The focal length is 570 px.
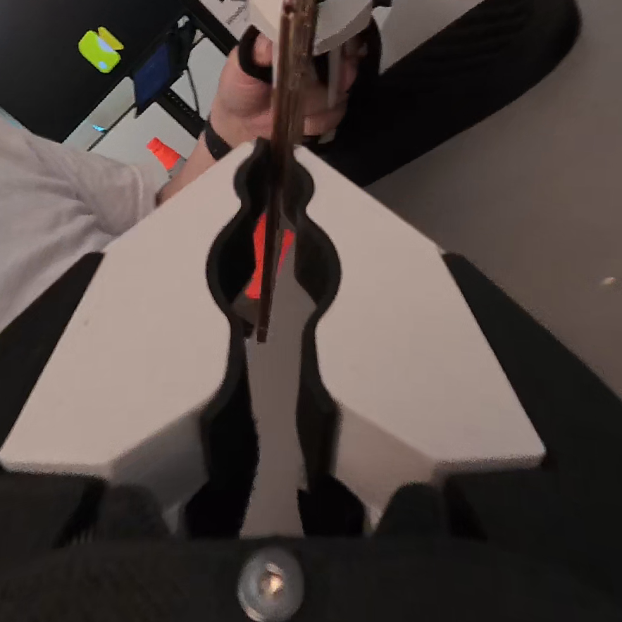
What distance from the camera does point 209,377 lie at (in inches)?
3.01

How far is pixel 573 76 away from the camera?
10.64 inches

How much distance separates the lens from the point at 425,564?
0.191ft

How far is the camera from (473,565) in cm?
5.9

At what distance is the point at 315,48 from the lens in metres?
0.217

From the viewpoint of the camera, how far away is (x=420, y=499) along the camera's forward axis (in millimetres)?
66

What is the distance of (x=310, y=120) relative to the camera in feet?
1.103

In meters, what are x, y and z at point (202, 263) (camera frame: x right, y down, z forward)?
(-0.018, -0.009, 0.092)

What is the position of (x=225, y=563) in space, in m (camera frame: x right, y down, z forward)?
(-0.008, 0.022, 0.058)

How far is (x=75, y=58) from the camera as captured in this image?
183.6 centimetres

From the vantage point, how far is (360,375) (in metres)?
0.078
